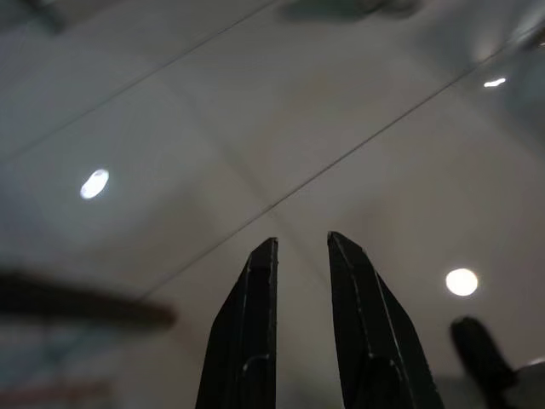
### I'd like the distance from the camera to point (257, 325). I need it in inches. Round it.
Looks like 3 inches.

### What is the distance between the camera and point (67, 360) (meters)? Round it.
About 0.81 meters.

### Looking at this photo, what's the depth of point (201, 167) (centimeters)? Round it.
It's roughly 91 centimeters from the lens.

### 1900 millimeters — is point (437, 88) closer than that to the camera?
Yes.

